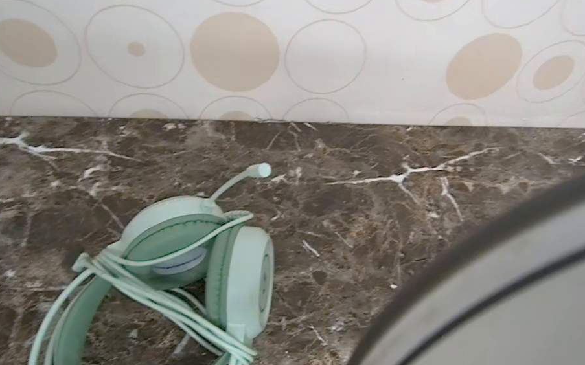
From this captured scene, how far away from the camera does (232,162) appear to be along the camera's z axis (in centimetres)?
56.7

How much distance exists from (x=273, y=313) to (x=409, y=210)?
0.709ft

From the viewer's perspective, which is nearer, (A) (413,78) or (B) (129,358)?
(B) (129,358)

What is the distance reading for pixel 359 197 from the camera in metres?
0.553

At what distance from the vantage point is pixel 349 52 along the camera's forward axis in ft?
1.801

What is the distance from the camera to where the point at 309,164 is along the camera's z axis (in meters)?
0.577

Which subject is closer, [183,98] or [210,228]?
[210,228]

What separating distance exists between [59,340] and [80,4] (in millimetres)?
314

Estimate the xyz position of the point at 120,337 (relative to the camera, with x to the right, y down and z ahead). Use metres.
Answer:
(-0.163, 0.140, 0.435)

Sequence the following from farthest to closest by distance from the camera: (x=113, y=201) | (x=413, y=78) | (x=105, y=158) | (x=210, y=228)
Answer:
(x=413, y=78) → (x=105, y=158) → (x=113, y=201) → (x=210, y=228)

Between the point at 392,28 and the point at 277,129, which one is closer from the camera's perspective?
the point at 392,28

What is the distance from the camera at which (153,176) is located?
544 mm

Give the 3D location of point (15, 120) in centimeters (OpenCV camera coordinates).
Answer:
(-33.3, -7.0, 57.4)

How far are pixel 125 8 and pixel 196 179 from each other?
0.619 feet

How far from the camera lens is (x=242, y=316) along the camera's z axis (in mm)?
379

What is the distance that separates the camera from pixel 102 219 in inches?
19.95

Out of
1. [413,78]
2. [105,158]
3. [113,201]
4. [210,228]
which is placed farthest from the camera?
[413,78]

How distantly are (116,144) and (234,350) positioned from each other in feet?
1.020

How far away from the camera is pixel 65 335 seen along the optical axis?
1.280 feet

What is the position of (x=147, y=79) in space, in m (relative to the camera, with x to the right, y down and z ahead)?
(-0.174, -0.117, 0.560)

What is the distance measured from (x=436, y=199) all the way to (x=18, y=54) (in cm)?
52.0

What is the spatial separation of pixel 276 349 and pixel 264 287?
0.066m

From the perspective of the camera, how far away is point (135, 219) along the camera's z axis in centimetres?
40.9
